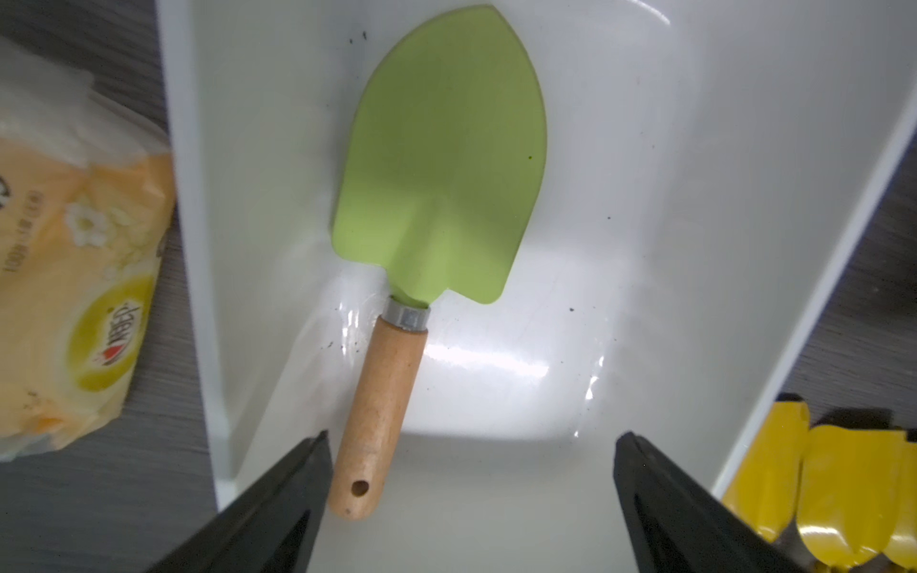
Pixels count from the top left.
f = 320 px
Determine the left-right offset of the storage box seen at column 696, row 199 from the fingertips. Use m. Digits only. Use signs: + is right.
+0.095

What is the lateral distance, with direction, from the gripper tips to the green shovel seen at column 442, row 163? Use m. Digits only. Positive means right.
-0.008

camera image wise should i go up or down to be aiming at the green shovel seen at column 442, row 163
up

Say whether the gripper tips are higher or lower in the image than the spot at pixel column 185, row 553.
higher

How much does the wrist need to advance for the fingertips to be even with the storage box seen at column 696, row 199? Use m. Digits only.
0.069

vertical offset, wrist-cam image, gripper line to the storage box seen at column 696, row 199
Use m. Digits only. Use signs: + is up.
+0.055

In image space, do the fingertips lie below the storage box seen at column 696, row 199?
yes

